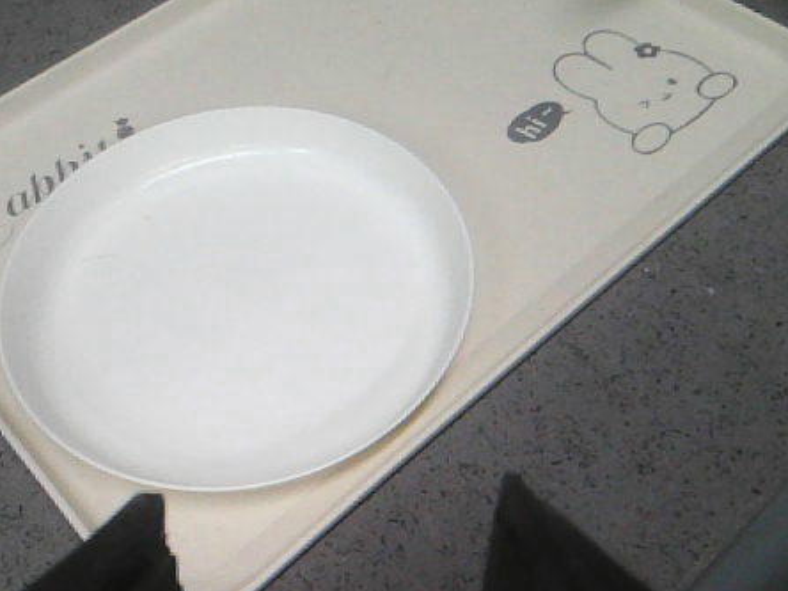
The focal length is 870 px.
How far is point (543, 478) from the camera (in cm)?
30.7
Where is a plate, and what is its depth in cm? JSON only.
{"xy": [238, 297], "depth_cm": 35.3}
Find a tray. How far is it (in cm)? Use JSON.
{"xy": [581, 107], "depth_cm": 40.1}
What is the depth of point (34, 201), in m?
0.39
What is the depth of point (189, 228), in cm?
37.4
